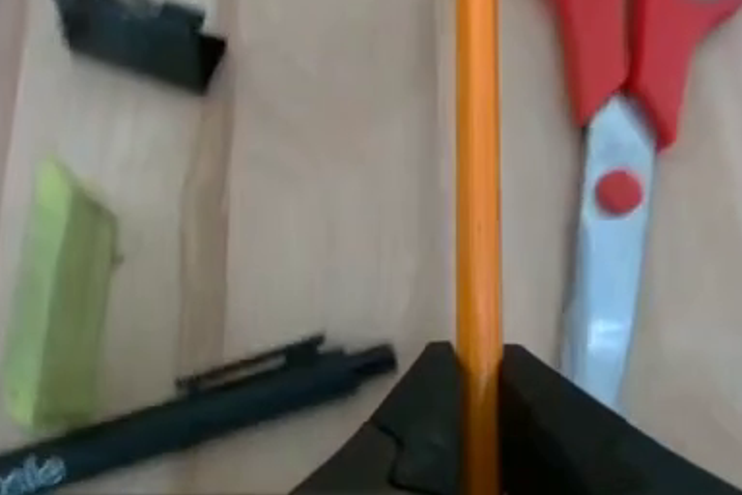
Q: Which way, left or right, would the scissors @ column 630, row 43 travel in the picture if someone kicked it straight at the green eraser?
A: left
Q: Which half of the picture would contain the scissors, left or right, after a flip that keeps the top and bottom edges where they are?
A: left
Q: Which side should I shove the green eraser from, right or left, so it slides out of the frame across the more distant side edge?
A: left
